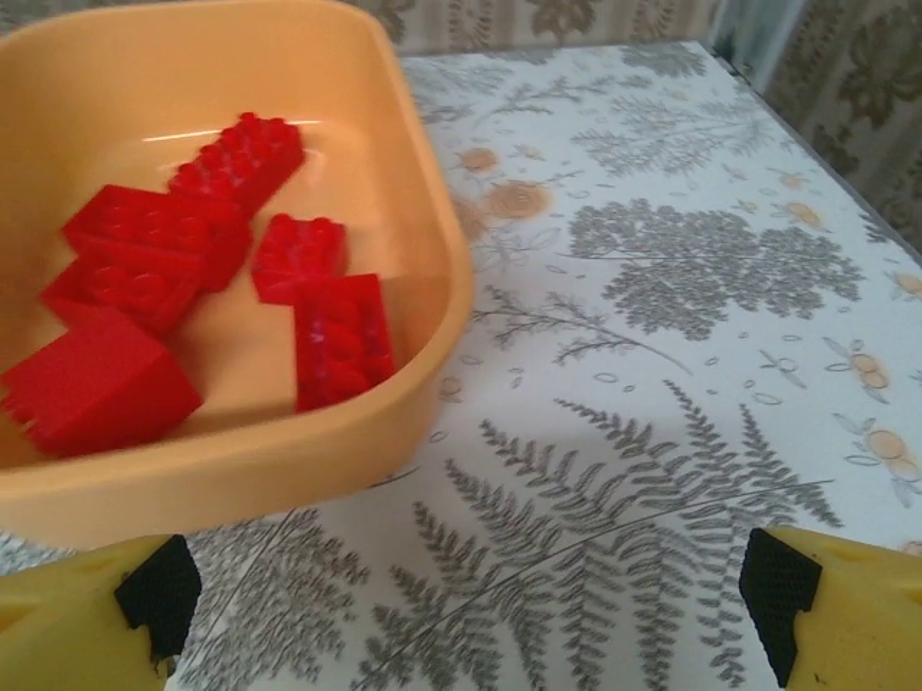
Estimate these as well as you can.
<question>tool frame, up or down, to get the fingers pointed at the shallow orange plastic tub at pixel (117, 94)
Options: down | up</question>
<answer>up</answer>
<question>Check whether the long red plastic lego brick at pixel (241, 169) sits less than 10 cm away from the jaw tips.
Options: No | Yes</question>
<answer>No</answer>
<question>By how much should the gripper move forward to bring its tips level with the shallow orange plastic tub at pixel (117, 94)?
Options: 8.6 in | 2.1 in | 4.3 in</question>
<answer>8.6 in</answer>
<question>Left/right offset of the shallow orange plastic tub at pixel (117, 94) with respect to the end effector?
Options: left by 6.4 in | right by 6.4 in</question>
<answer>left by 6.4 in</answer>
